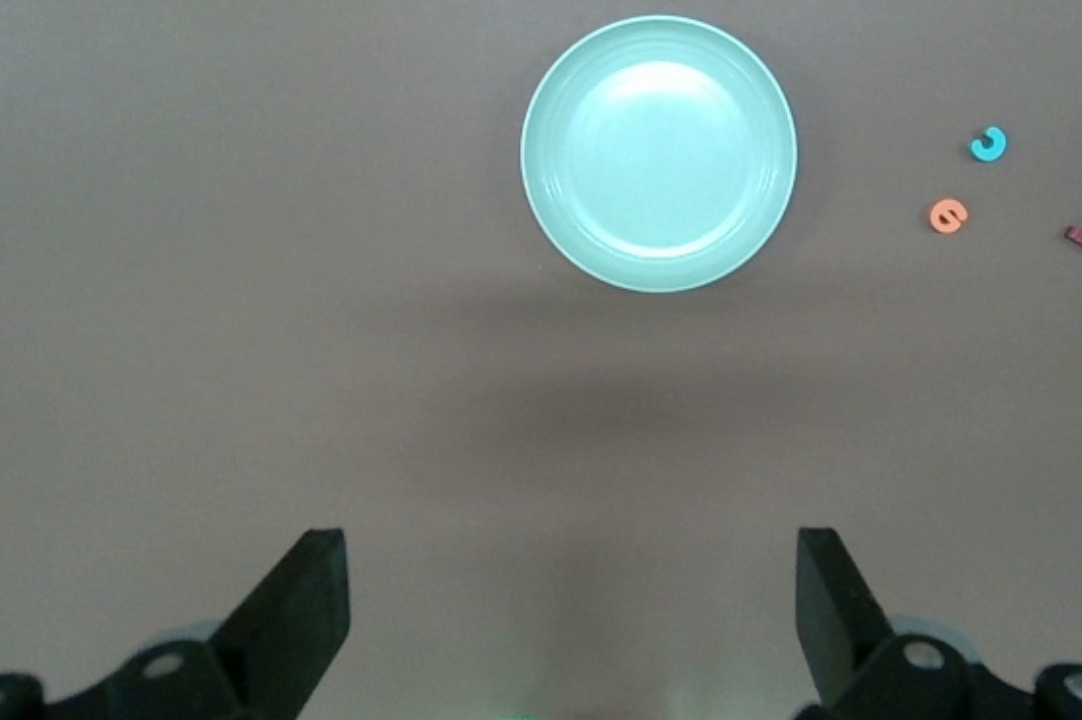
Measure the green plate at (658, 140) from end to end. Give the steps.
True size ≈ 19.6 cm
Edge pixels: (658, 16), (658, 291)
Size in the image = 291 - 16 = 275 px
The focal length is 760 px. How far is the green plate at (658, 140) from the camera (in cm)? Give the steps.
Depth = focal length * true size / size in the image = 760 * 19.6 / 275 = 54.2 cm
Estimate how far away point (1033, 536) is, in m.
0.617
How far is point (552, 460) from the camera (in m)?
0.618
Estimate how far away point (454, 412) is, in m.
0.613
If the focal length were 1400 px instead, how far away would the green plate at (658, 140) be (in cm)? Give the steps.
Depth = focal length * true size / size in the image = 1400 * 19.6 / 275 = 99.8 cm
